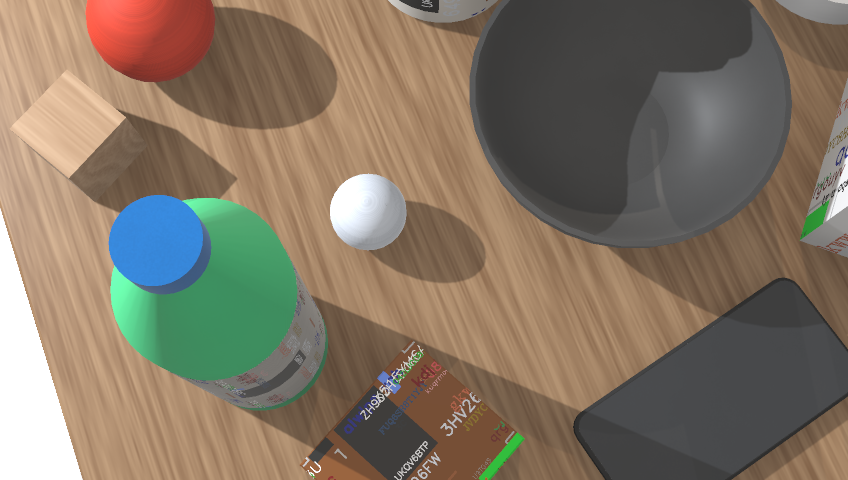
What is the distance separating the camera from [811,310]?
21.01 inches

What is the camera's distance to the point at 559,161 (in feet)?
1.832

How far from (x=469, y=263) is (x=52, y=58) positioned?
262 millimetres

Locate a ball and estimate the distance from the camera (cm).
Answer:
(368,212), 51.6 cm

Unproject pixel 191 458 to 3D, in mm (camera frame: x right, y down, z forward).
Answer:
(-118, 111, 524)

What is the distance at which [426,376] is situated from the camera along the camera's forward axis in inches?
19.95

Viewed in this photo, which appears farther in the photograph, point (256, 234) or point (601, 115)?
point (601, 115)

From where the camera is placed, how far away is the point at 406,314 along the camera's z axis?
0.542 meters

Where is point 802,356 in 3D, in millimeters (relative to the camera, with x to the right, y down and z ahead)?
(194, 60, 528)

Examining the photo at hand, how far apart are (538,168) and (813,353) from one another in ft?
0.560

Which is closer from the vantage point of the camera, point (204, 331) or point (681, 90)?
point (204, 331)

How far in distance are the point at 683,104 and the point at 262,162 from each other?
0.765 ft

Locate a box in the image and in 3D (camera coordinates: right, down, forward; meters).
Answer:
(414, 429), at (-0.005, 0.092, 0.500)

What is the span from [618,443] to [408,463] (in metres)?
0.107

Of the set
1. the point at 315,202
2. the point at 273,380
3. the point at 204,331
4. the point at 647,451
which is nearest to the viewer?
the point at 204,331

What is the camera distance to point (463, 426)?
0.500 m

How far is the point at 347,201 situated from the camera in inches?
20.43

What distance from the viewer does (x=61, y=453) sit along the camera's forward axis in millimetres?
1383

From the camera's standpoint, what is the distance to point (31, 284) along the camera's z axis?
54.7 centimetres
